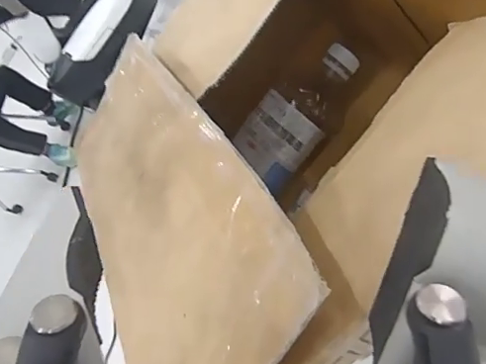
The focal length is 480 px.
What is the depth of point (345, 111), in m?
0.390
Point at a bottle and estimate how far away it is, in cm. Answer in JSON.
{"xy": [294, 112], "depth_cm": 37.0}
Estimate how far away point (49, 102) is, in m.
2.586
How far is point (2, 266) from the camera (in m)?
2.715
